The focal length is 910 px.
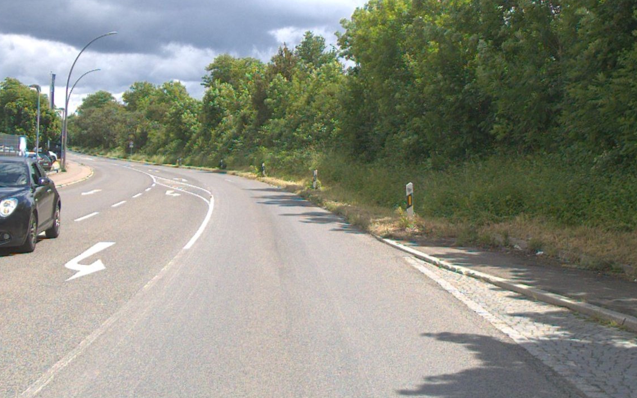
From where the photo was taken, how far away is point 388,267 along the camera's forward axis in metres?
13.1

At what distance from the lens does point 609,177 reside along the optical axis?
1673 cm

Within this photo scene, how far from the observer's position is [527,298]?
10.6 meters

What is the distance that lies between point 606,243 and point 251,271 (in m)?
5.72

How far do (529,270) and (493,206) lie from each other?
22.0ft

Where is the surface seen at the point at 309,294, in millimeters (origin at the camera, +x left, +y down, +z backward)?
(106, 1042, -10513)

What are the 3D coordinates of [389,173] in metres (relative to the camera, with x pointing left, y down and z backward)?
(-2.28, -0.76, -29.16)

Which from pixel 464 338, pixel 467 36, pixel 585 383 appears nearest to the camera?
pixel 585 383

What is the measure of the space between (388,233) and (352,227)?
3.04 meters

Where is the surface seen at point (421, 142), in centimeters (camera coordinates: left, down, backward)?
(-297, -154, -2607)

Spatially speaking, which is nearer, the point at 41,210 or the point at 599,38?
the point at 41,210

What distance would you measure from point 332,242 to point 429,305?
7.55 m

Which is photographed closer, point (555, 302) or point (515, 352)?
point (515, 352)

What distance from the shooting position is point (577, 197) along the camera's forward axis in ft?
54.1

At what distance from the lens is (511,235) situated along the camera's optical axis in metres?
17.2

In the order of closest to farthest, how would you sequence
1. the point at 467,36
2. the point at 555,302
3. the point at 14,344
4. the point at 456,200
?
the point at 14,344, the point at 555,302, the point at 456,200, the point at 467,36

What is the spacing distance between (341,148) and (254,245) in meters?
31.0

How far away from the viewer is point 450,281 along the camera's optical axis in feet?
38.8

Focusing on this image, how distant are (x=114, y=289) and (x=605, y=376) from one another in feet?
19.0

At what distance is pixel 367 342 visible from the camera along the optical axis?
7757 mm

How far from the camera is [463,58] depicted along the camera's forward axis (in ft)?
87.8

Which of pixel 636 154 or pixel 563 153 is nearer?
pixel 636 154

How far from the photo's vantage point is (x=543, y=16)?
2134 cm
